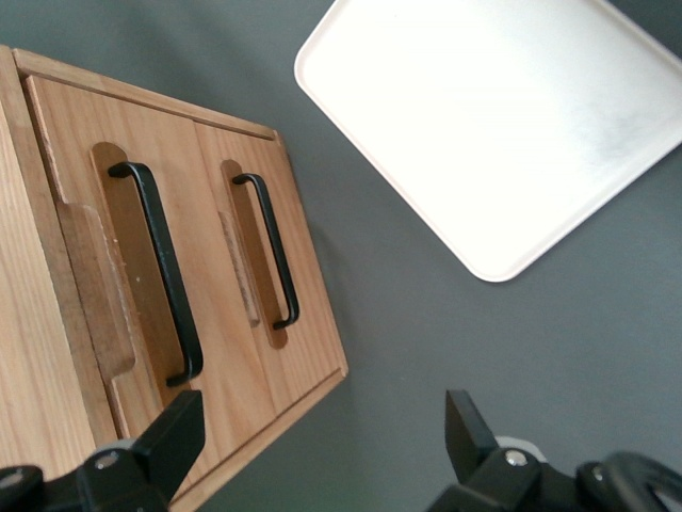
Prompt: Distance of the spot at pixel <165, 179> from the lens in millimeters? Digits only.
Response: 356

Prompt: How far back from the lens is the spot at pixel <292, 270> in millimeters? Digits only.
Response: 499

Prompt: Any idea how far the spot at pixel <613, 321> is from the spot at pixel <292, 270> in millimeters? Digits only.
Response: 354

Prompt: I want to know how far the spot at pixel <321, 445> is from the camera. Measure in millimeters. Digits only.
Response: 595

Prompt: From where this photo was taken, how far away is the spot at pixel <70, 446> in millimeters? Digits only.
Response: 258

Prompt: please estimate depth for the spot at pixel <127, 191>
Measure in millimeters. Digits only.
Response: 311

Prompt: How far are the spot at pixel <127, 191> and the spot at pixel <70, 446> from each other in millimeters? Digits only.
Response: 179

